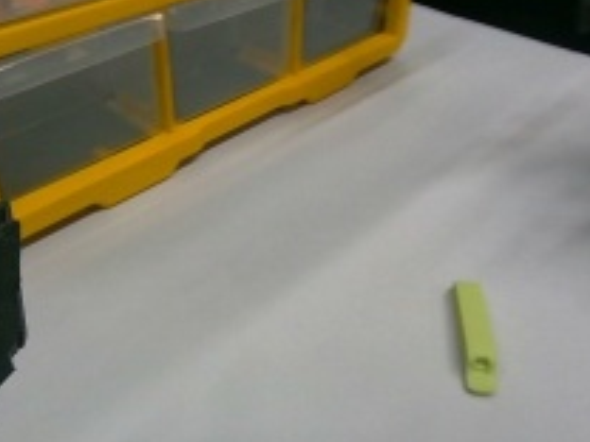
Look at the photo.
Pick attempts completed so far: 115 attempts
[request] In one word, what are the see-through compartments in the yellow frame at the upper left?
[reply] Drawers
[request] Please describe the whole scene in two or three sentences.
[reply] A yellow-framed unit with clear compartments stands at the upper left on a pale, plain surface. A narrow light green piece with a small round mark near one end lies at the lower right. A dark object pokes in at the left edge, and the upper right corner is dark.
[request] I need to know if the spot at pixel [211, 66] is closer than 20 cm to the camera. Answer yes or no.
[reply] No.
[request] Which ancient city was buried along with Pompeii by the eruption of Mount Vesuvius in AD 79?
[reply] Herculaneum was also buried by that eruption.
[request] depth from camera for the strip at pixel [475, 338]
[reply] 28.9 cm.
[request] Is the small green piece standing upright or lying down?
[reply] The green piece is lying down on the surface.
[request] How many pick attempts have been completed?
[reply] 115 attempts
